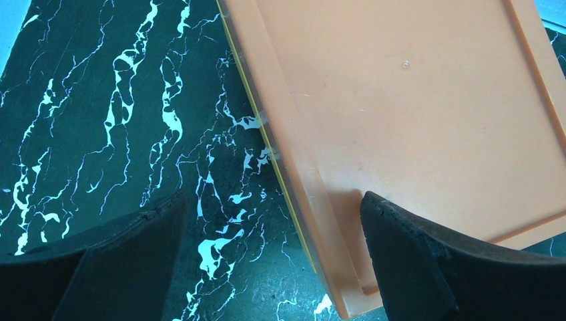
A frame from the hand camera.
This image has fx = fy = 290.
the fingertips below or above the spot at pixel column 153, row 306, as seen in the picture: Above
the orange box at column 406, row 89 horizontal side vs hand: Right
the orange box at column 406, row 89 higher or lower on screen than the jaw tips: Higher
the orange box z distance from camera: 15.5 centimetres
